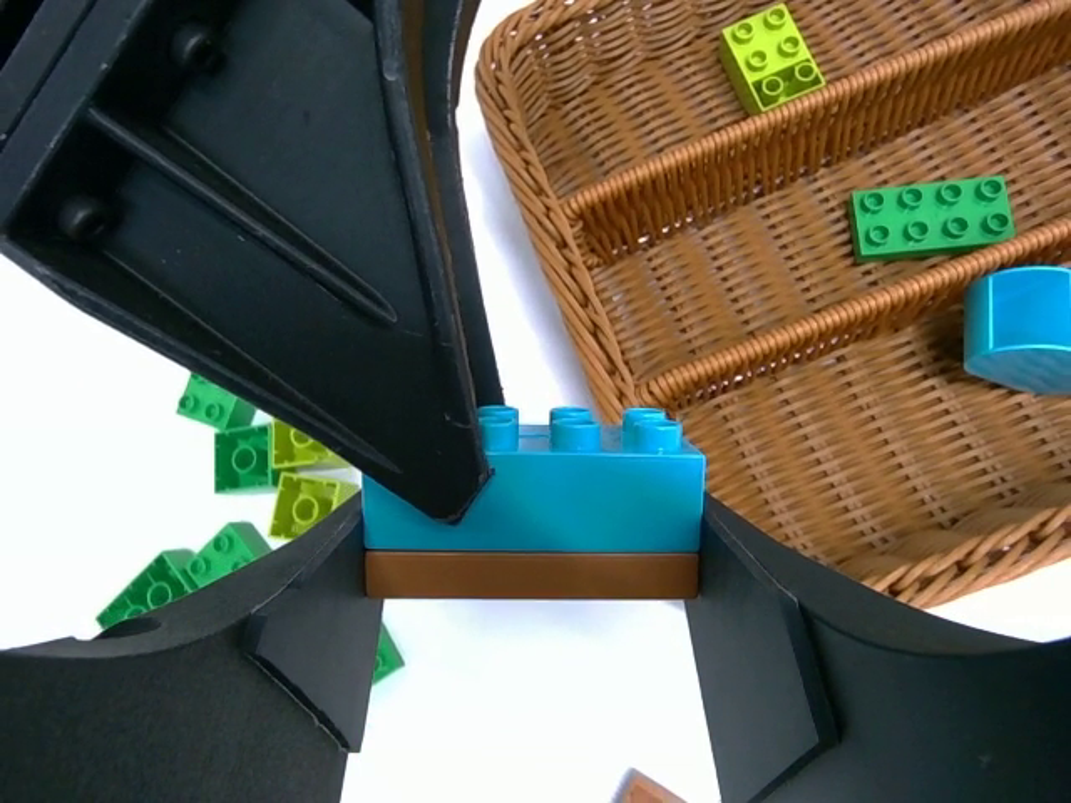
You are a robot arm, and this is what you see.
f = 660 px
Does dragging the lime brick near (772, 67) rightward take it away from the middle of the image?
Yes
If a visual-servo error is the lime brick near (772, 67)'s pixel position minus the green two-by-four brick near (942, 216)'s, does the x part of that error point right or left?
Left
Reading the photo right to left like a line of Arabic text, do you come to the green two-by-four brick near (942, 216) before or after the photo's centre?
Before
